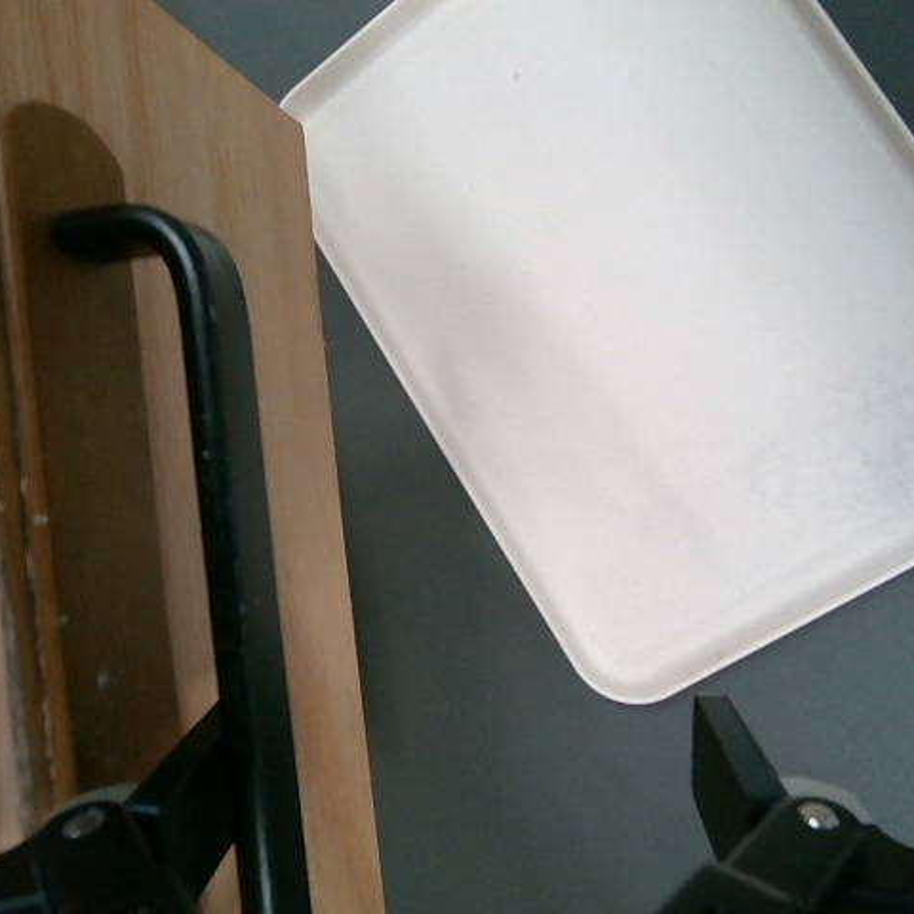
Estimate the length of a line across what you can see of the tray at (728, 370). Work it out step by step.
Physical span ≈ 26.9 cm
Opposite edges: (430, 425), (909, 135)
Span in the image = sqrt((909 - 430)^2 + (425 - 135)^2) = 560 px
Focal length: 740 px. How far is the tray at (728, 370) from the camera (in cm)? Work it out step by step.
Distance from the camera = focal length * physical span / span in the image = 740 * 26.9 / 560 = 35.5 cm
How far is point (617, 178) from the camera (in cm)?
36.9
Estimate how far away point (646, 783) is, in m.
0.386
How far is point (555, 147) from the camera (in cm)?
37.6
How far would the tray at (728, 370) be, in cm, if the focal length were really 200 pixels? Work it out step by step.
Distance from the camera = focal length * physical span / span in the image = 200 * 26.9 / 560 = 9.6 cm
